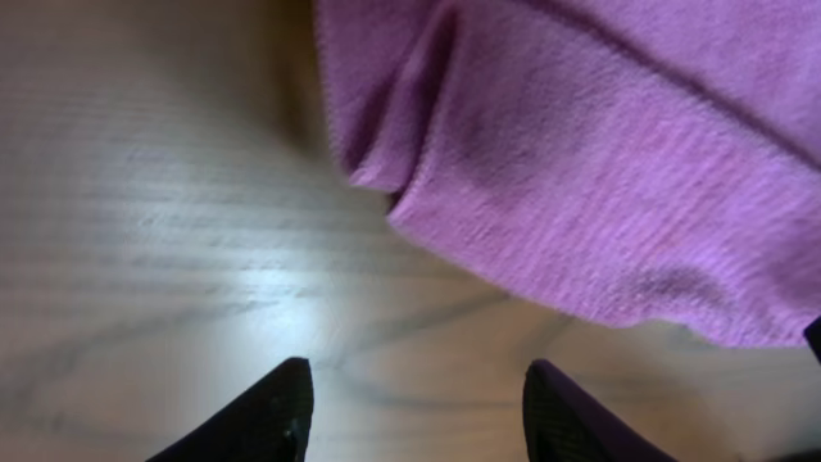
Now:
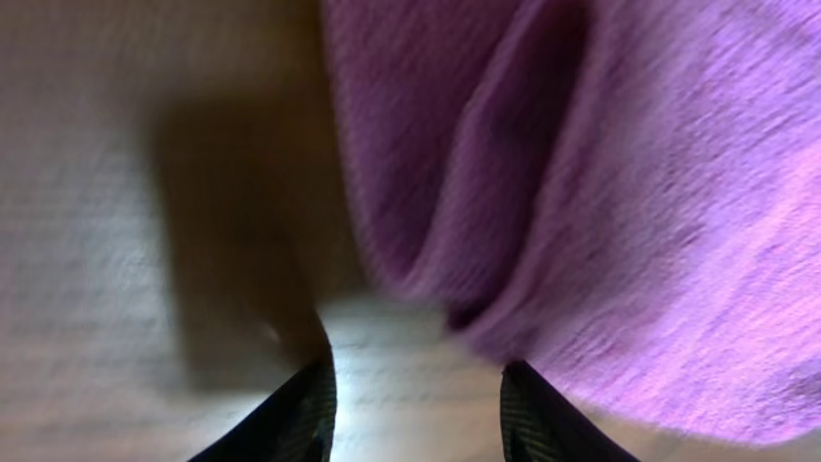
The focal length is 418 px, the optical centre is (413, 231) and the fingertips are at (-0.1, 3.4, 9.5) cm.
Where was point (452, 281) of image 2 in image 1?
[386, 172]
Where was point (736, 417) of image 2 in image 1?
[596, 302]
